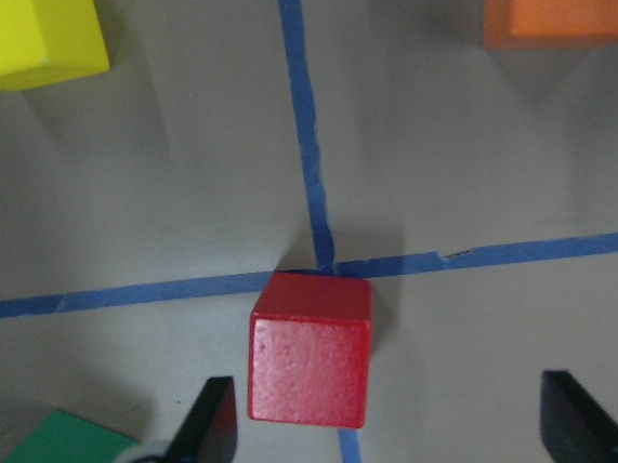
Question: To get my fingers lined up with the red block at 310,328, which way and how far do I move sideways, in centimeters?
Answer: 2.7 cm to the left

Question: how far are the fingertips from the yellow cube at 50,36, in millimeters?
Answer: approx. 174 mm

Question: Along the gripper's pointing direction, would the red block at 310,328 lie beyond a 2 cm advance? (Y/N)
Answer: Y

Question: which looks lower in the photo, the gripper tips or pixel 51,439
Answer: pixel 51,439

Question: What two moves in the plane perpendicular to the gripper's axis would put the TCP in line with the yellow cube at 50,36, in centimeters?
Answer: 12.3 cm to the left; 11.7 cm up

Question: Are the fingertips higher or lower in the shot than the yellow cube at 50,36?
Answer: lower

